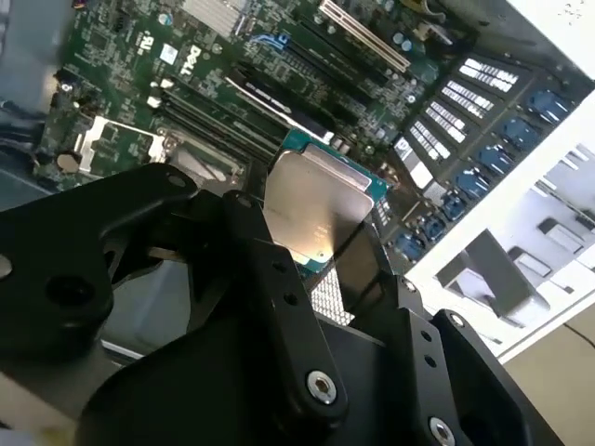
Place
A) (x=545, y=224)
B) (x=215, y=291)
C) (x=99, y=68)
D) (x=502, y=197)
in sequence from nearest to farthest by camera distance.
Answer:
(x=215, y=291) < (x=502, y=197) < (x=99, y=68) < (x=545, y=224)

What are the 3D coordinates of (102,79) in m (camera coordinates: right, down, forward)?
(-0.171, -0.126, 0.322)

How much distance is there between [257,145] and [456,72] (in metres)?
0.184

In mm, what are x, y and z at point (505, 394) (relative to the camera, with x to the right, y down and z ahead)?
(50, 41, 87)

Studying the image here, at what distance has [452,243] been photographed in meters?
0.230

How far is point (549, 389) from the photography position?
191.5 centimetres

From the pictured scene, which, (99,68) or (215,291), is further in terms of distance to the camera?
(99,68)

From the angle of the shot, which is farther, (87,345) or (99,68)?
(99,68)

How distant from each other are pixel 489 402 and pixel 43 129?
1.393 feet

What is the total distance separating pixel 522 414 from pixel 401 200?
0.213 meters

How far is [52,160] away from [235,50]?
215mm

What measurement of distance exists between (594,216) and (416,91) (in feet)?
0.867

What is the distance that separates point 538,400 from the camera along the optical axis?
1.969 metres

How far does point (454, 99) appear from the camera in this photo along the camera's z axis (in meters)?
0.286

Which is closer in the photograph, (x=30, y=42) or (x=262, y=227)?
(x=262, y=227)

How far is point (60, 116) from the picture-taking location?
339 mm

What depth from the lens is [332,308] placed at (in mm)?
341

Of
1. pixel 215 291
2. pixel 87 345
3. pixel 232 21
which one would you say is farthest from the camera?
pixel 232 21

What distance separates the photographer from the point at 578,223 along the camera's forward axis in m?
0.415

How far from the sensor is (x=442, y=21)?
0.850 feet

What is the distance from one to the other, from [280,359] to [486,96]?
0.836 feet

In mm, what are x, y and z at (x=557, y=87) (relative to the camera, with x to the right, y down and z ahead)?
(152, -79, 212)

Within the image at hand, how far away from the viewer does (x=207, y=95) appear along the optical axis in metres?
0.328
